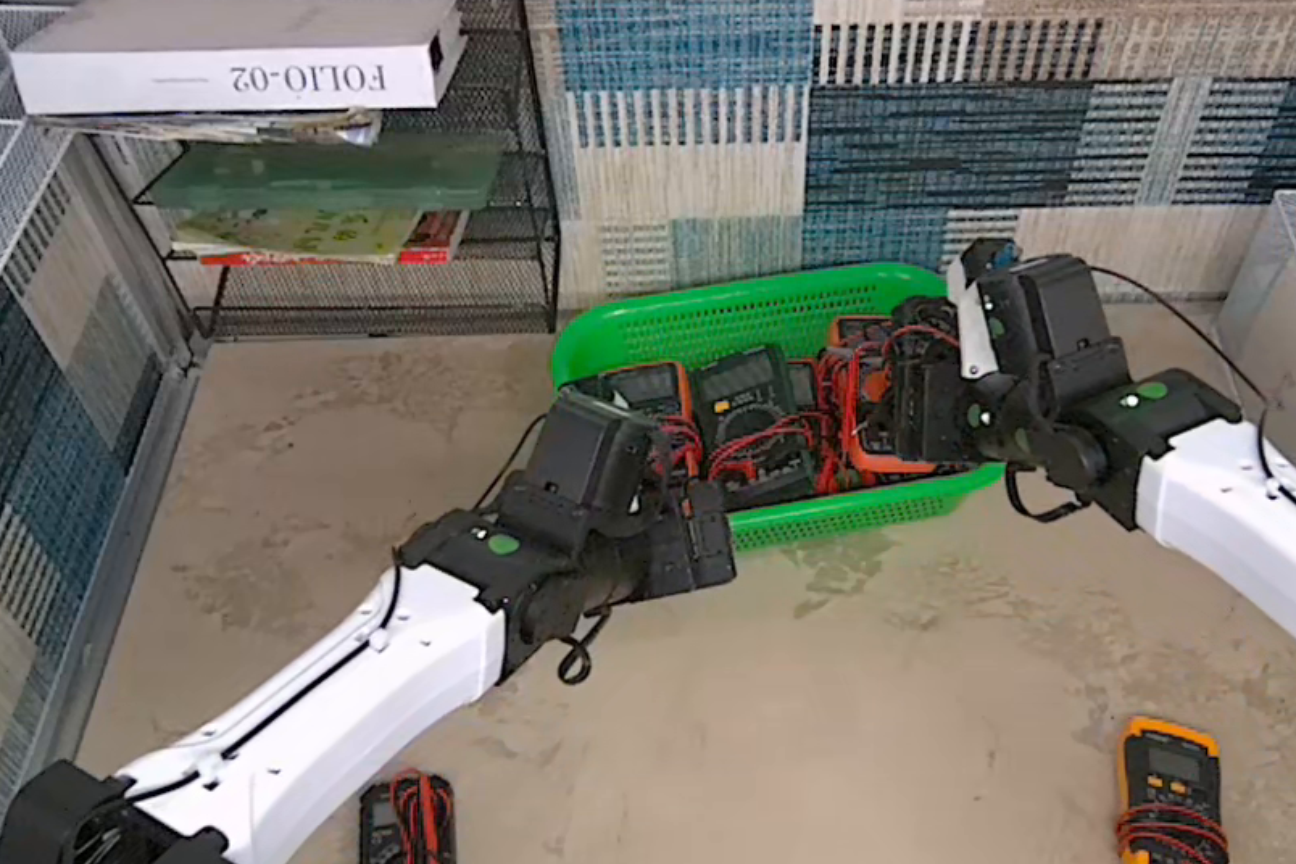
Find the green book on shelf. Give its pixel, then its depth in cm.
(281, 171), 101.0 cm
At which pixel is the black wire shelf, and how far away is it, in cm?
(440, 216), 106.6 cm
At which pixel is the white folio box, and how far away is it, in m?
(179, 49), 0.802 m
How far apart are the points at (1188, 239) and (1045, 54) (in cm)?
27.6
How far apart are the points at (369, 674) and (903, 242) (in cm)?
81.6
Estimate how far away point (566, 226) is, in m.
1.186
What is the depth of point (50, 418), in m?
1.045
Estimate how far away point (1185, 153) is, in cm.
114.4
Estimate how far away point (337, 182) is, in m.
0.957
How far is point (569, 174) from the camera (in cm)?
114.1
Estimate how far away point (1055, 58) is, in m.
1.061
